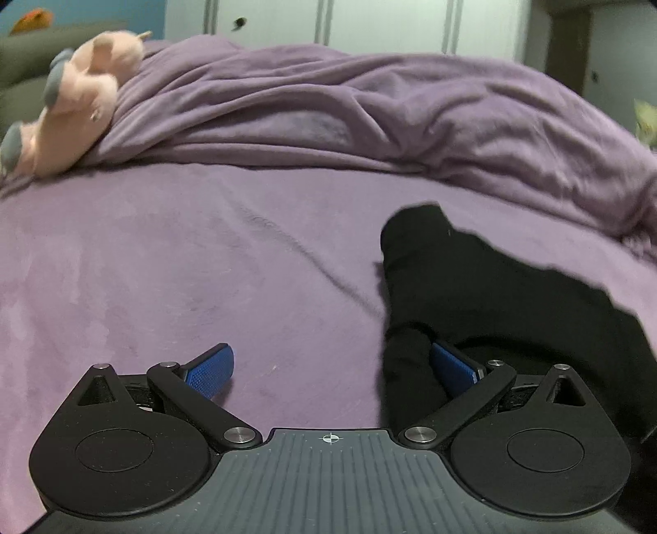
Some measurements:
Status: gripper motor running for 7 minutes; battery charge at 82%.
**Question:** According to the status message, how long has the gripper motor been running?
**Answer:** The gripper motor has been running for 7 minutes.

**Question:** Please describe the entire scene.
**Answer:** A dark two-fingered gripper with blue pads faces a bed covered in purple bedding, with a black piece of fabric lying on the right. A bunched purple blanket extends across the bed, and a pale pink plush toy with bluish-grey parts rests at the upper left. White cabinet doors and a blue wall are visible in the background.

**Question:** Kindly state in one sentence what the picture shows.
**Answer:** The picture shows a gripper in front of a purple-covered bed with a black cloth item, a rumpled blanket and a plush toy on it.

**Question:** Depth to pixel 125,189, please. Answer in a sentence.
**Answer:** That's 37 cm.

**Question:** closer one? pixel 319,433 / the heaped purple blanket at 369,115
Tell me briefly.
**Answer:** Going with pixel 319,433.

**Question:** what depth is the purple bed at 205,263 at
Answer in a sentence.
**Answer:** Its depth is about 24 cm.

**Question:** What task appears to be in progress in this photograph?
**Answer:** The gripper appears to be handling or approaching a black piece of fabric, possibly a garment, on a bed.

